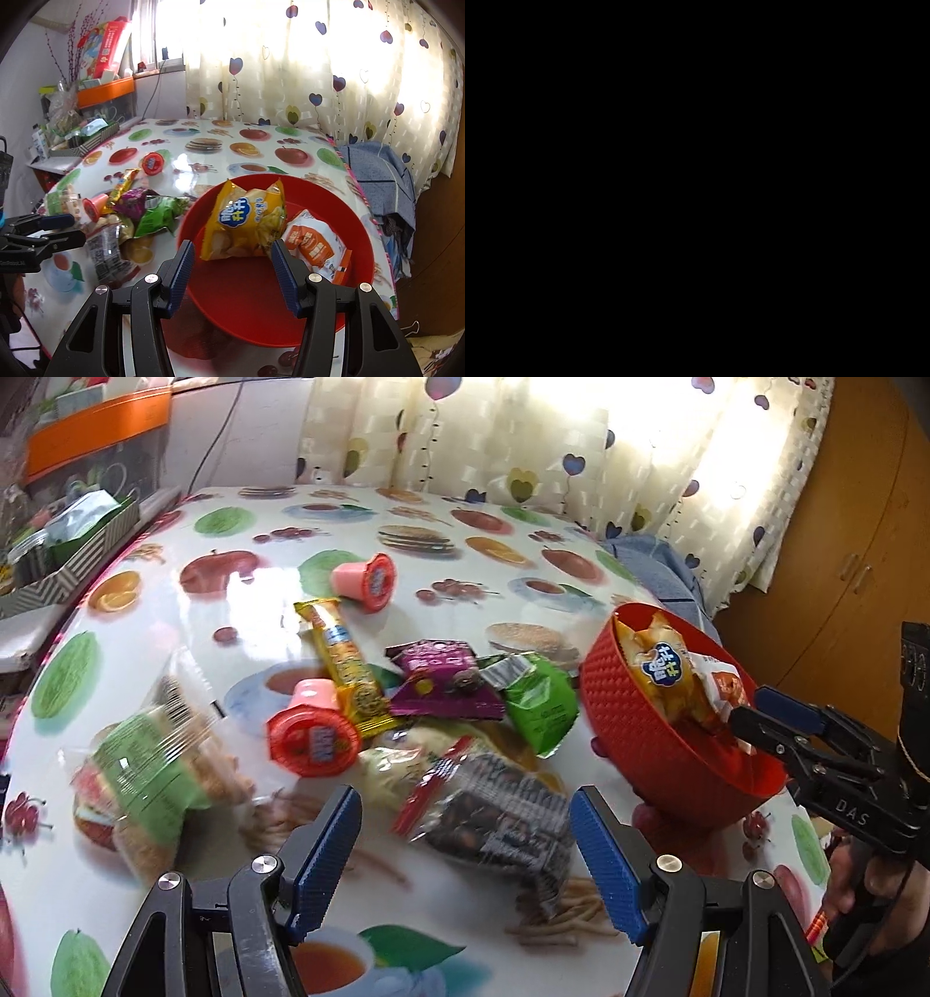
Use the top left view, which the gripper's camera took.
[INFO] the orange-and-white packet seen at (317,246) or the red bowl seen at (361,232) farther away: the red bowl
[INFO] distance from the red bowl seen at (361,232) to the orange-and-white packet seen at (317,246): 87 mm
[INFO] point (309,176) z-depth: 348 mm
[INFO] viewer distance to the yellow chip bag seen at (244,223): 183 mm
[INFO] 3D distance between the yellow chip bag seen at (244,223) and point (99,170): 398 mm
[INFO] depth at point (336,262): 150 mm
[INFO] measured depth of point (125,154): 416 mm
[INFO] proximity winner point (243,238) vs point (99,170): point (243,238)
